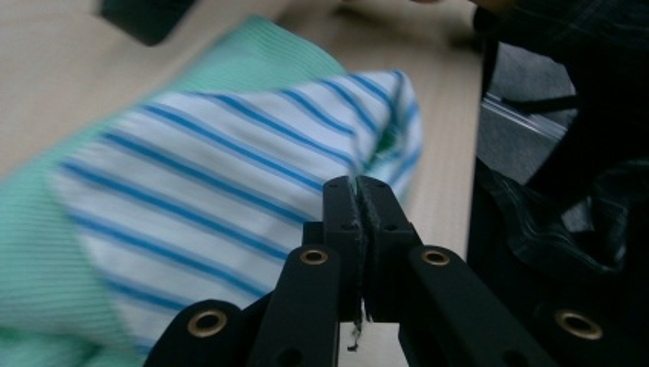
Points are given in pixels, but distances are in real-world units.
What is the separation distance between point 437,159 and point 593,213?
0.174 meters

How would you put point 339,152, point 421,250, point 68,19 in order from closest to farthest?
point 421,250 → point 339,152 → point 68,19

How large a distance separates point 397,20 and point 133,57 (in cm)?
17.8

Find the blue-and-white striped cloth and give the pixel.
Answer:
(222,190)

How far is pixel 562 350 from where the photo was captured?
50mm

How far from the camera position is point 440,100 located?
213mm

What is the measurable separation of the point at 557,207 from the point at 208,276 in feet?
1.076

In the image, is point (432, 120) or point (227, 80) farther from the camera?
point (432, 120)

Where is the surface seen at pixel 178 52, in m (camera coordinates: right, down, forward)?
(-0.079, -0.071, 0.179)

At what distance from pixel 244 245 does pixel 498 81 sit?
1.431 metres

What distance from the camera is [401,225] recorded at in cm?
7.9

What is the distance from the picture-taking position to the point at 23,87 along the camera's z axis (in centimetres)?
14.7

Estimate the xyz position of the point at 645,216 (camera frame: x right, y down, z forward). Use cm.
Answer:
(22.2, 2.3, 22.9)

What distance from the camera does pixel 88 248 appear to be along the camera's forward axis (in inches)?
4.42

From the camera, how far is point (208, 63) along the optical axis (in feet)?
0.582

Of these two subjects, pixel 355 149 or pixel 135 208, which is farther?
pixel 355 149

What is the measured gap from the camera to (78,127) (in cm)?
14.4

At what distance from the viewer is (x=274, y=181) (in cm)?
13.1
